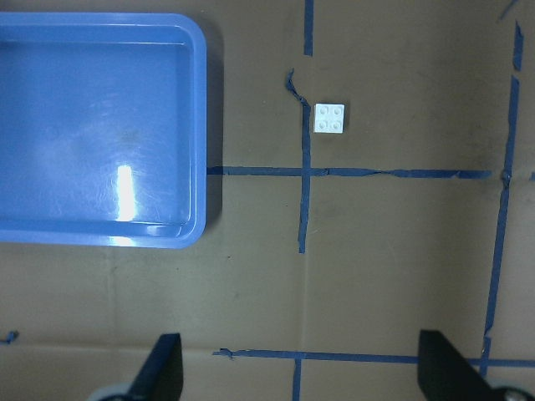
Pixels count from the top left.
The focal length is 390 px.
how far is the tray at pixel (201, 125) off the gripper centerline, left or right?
Something like 0.088 m left.
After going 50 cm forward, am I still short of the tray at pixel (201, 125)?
No.
